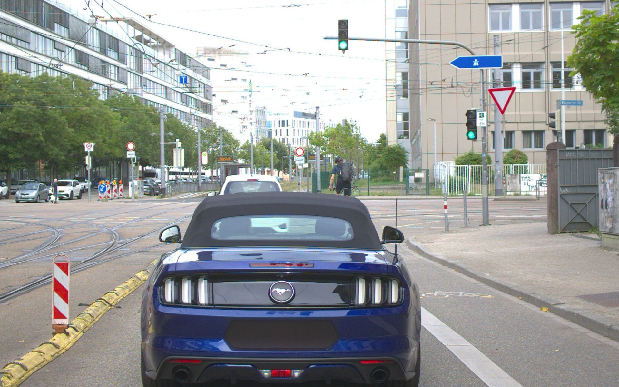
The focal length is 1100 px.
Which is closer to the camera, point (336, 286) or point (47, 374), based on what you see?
point (336, 286)

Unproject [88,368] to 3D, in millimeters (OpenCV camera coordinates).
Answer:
(-1736, 1408, 8744)

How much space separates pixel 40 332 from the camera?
1063 centimetres

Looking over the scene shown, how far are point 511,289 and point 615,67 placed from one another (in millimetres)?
13643

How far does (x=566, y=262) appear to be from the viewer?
1770 cm

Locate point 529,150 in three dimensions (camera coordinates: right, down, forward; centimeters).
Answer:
(1485, -261, 7377)

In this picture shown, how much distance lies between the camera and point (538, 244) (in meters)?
21.6

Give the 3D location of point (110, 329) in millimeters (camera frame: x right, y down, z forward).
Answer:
(-1942, 1372, 10873)

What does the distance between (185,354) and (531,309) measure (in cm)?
725

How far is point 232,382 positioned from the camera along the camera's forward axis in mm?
6545

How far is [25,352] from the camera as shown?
31.2ft

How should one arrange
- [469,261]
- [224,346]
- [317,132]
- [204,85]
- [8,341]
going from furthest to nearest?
[317,132], [204,85], [469,261], [8,341], [224,346]

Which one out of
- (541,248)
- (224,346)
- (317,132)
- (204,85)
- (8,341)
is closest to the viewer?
(224,346)

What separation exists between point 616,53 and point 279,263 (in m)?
20.8

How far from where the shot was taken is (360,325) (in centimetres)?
653

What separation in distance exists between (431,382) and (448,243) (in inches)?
619

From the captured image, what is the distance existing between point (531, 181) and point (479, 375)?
61.5m

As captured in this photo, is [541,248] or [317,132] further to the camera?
[317,132]

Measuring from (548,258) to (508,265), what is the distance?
95cm

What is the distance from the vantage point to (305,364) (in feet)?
21.3

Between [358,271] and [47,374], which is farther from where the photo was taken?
[47,374]

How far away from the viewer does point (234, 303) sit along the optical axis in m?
6.67

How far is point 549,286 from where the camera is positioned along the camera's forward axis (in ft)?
47.6
